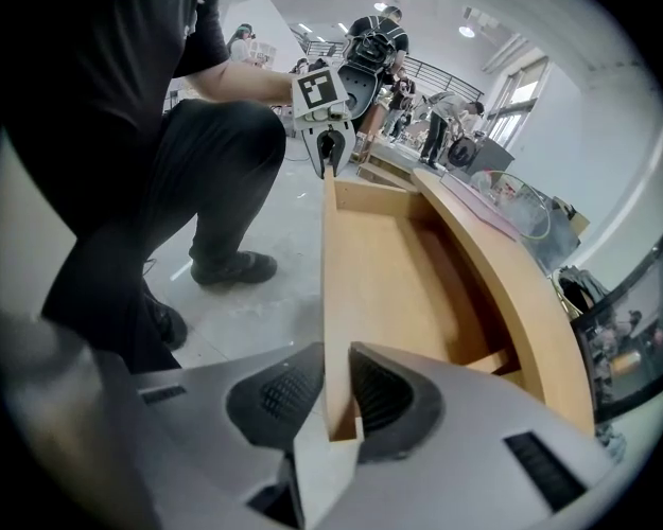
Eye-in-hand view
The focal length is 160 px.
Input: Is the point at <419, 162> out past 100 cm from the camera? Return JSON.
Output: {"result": true}
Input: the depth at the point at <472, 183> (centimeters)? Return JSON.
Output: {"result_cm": 134}
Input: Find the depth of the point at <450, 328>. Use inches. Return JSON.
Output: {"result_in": 6}
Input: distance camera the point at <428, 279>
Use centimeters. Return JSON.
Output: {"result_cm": 21}
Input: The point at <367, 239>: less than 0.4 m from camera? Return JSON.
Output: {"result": true}
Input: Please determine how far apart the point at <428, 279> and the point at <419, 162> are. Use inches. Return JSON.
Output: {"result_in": 101}
